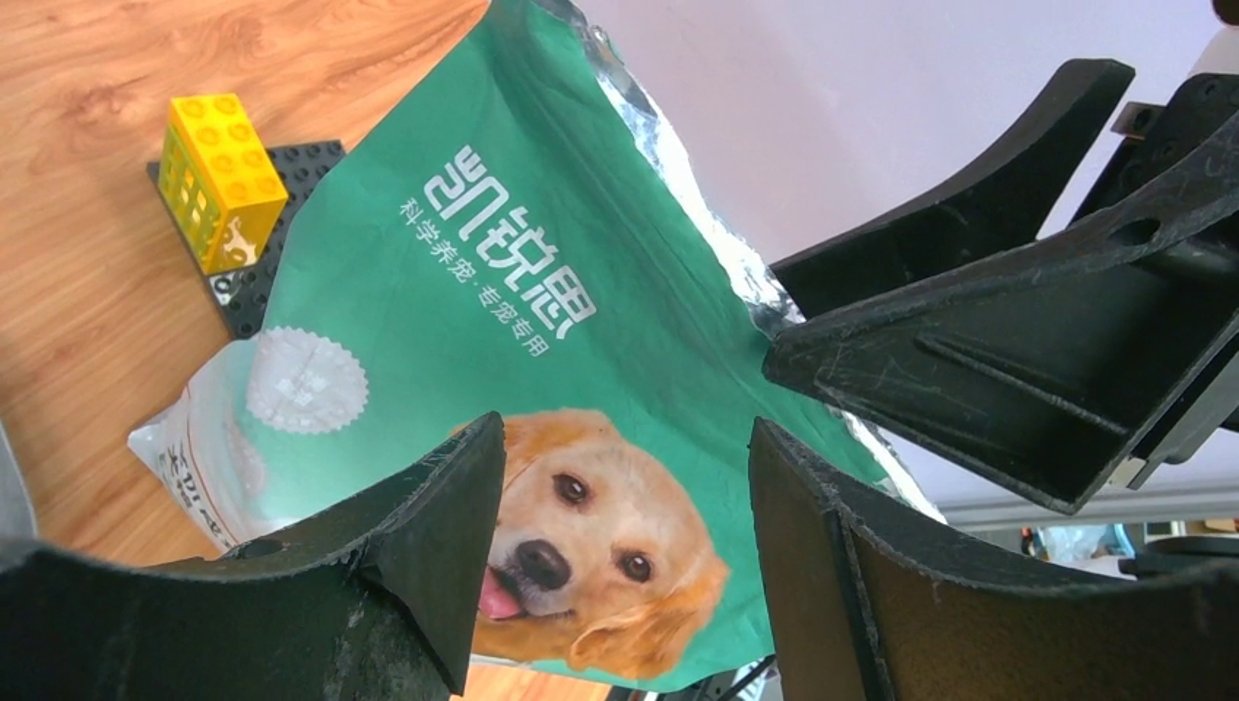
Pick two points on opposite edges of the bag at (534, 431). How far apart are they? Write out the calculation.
Actual span ≈ 21.4 cm
Opposite edges: (318, 186), (741, 665)
Apparent span = sqrt((741 - 318)^2 + (665 - 186)^2) = 639 px
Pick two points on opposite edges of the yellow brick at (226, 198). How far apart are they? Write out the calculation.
Actual span ≈ 10.2 cm
Opposite edges: (176, 98), (256, 257)
Apparent span = sqrt((256 - 176)^2 + (257 - 98)^2) = 178 px
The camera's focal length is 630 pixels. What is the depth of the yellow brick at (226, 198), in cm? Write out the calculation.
Depth = focal length * actual span / apparent span = 630 * 10.2 / 178 = 36.1 cm
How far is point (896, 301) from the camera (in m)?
0.148
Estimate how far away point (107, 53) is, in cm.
40.3
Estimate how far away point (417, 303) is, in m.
0.195
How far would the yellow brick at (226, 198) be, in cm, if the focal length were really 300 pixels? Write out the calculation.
Depth = focal length * actual span / apparent span = 300 * 10.2 / 178 = 17.2 cm
